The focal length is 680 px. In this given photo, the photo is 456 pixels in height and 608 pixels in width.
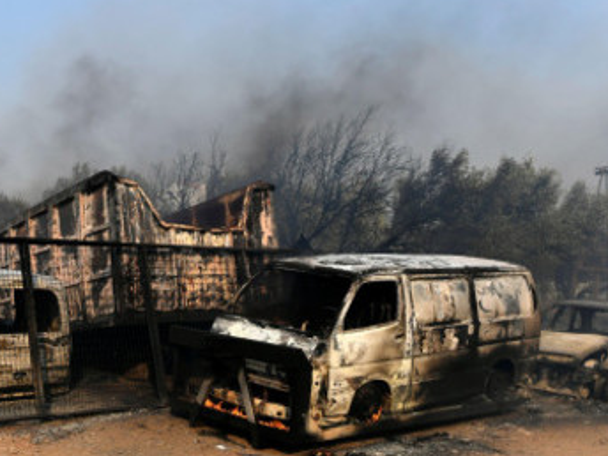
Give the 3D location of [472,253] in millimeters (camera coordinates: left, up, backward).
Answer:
(-5184, -814, -21509)

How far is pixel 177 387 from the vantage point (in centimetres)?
720

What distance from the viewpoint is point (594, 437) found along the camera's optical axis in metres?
7.77

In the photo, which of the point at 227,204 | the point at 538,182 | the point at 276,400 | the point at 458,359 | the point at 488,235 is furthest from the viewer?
the point at 538,182

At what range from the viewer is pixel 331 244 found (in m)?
23.7

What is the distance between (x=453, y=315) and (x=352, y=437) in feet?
6.16

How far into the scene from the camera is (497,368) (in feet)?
26.9

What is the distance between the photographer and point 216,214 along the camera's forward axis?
36.1 ft

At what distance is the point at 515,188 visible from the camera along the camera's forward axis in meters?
26.2

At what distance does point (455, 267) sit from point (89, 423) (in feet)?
14.2

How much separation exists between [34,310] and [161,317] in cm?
171

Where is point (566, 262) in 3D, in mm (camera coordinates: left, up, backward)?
(-8326, -1125, -22408)

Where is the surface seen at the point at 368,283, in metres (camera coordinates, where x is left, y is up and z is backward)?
(-0.64, -0.57, -6.90)

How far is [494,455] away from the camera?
670 cm

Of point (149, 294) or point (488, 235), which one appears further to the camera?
point (488, 235)

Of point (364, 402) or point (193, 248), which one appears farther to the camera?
point (193, 248)

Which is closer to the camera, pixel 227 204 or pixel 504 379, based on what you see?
pixel 504 379

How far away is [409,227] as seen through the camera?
2190cm

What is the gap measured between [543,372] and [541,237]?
1279 cm

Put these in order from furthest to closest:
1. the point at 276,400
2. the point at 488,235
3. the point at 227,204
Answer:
the point at 488,235, the point at 227,204, the point at 276,400

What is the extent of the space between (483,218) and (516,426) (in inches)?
660

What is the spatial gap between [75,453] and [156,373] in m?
2.00

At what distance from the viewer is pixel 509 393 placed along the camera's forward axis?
328 inches
